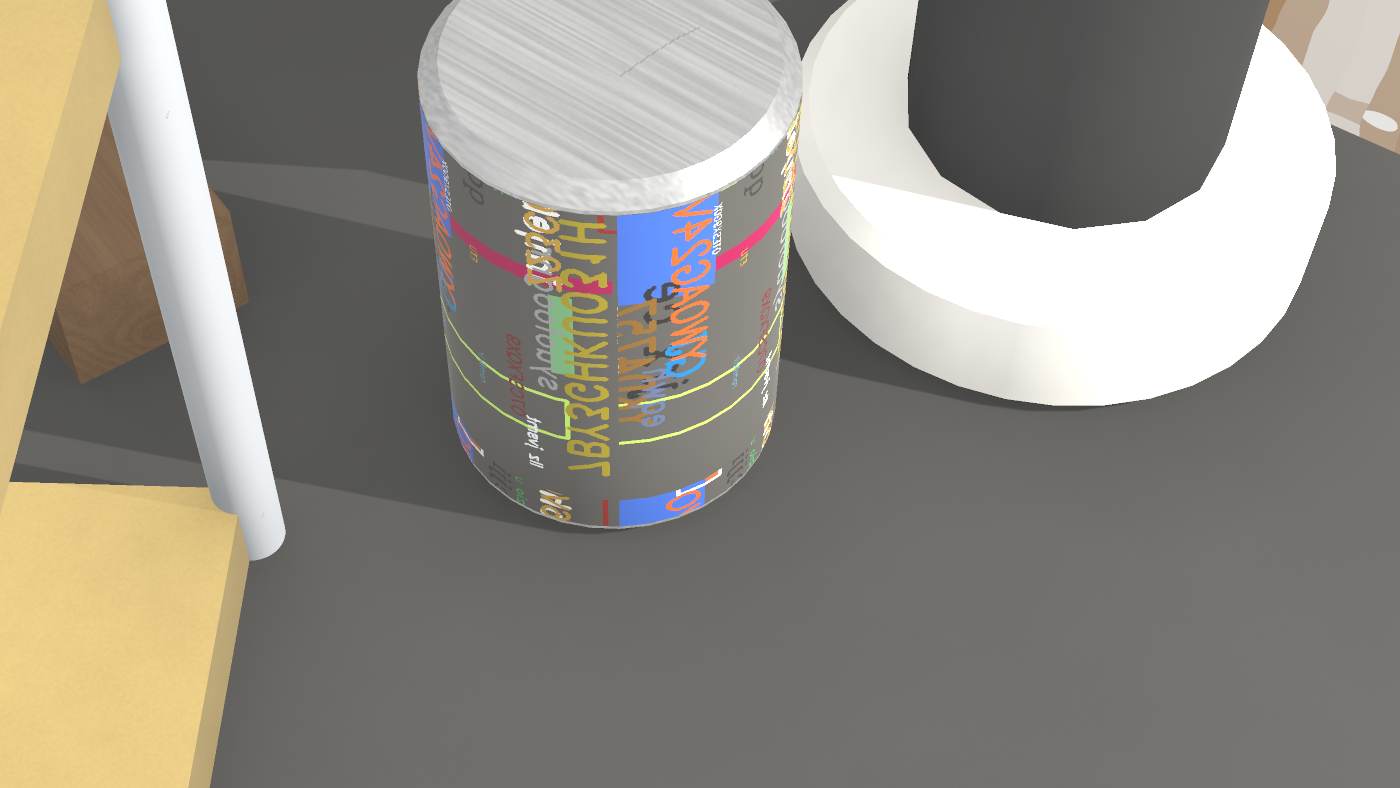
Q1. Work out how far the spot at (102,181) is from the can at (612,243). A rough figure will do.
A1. ~6 inches

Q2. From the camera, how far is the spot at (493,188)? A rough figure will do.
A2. ~15 inches

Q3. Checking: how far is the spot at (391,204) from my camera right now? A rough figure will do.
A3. ~21 inches

